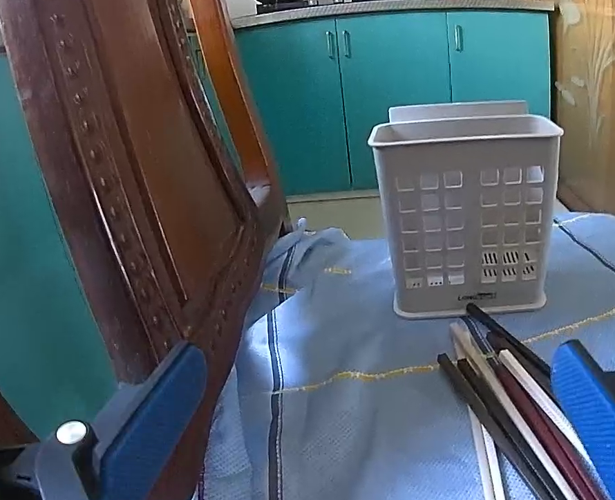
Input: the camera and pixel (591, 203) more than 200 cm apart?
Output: no
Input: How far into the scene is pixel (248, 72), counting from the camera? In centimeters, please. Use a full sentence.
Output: The z-distance from the camera to pixel (248, 72) is 156.1 cm.
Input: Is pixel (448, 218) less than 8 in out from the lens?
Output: no
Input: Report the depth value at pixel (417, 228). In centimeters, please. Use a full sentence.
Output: The z-distance from the camera to pixel (417, 228) is 31.7 cm.
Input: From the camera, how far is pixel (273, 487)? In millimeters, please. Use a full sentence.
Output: From the lens, pixel (273, 487) is about 223 mm away.
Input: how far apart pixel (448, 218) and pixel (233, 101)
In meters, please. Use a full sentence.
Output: The direct distance between pixel (448, 218) and pixel (233, 101) works out to 0.235 m.
